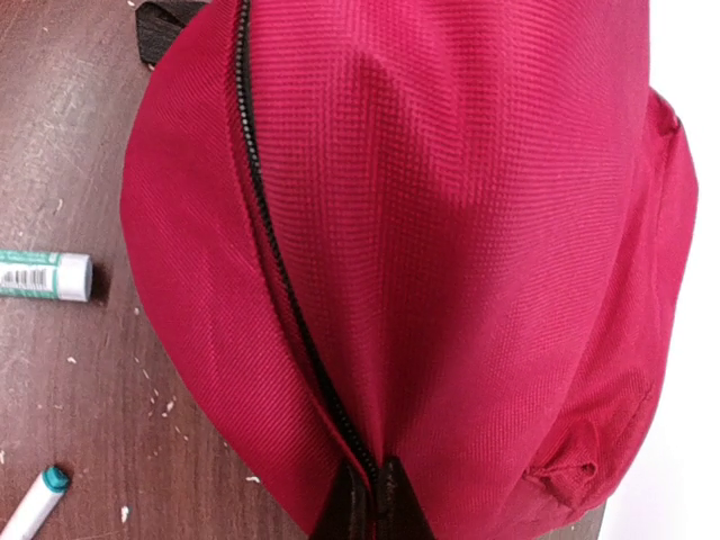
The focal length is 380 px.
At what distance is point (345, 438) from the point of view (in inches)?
3.15

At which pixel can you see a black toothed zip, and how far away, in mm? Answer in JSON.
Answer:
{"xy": [250, 142], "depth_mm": 66}

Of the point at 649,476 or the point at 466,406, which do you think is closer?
the point at 466,406

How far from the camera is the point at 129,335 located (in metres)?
0.146

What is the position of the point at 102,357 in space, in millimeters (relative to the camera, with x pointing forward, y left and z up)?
(138, 116, -40)

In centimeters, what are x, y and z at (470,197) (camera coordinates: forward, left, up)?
(6.6, -1.9, 1.3)

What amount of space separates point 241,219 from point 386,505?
2.57 inches

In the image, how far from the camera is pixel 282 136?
62 mm

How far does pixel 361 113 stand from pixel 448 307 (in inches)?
1.60

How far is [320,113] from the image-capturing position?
0.200ft

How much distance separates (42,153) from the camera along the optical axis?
0.422 ft

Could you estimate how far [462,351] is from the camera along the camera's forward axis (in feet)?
0.258

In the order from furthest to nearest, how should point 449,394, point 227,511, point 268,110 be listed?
point 227,511 > point 449,394 > point 268,110

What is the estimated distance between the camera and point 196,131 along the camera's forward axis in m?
0.072

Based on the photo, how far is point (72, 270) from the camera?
122 millimetres

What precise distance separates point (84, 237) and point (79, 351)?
0.051 metres

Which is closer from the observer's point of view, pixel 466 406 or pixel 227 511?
pixel 466 406

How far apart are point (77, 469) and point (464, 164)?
192 mm
